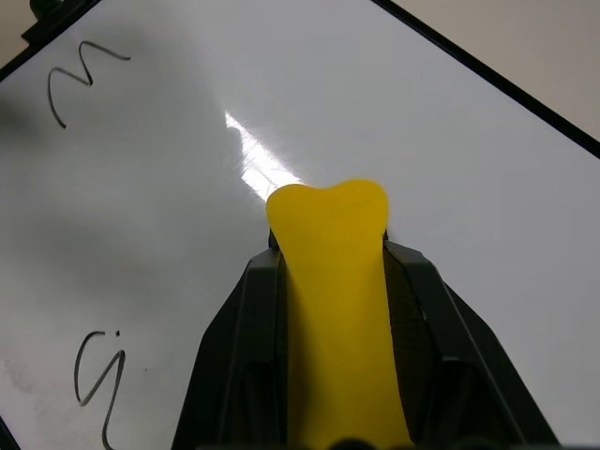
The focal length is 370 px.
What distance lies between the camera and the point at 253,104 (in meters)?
0.142

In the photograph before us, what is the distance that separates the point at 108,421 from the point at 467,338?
0.109 meters

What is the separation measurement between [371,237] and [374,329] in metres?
0.023

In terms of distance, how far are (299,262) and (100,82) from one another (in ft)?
0.440

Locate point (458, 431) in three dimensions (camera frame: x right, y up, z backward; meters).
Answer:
(0.029, -0.036, -0.064)

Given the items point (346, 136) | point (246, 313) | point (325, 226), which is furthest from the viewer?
point (346, 136)

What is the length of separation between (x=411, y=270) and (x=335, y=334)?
0.022 m

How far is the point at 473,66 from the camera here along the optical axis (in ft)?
0.445

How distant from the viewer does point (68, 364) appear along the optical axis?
4.70 inches

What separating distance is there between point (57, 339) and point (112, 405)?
0.029 meters

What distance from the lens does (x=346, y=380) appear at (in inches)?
3.15

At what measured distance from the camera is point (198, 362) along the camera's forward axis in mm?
63

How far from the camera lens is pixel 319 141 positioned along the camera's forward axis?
0.135 m

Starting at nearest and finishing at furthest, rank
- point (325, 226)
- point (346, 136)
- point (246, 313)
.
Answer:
point (246, 313)
point (325, 226)
point (346, 136)

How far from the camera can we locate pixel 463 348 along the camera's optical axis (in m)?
0.061

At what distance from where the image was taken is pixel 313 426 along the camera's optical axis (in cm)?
8.1

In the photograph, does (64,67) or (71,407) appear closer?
(71,407)

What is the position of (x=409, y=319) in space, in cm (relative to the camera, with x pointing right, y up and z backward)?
(2.2, -1.8, -7.2)

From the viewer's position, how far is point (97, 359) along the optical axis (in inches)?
4.70

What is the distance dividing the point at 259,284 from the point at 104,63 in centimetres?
14.6

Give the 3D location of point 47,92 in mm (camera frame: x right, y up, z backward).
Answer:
(-110, 59, -163)

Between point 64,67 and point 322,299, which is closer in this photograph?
point 322,299

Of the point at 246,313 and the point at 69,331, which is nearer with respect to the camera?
the point at 246,313
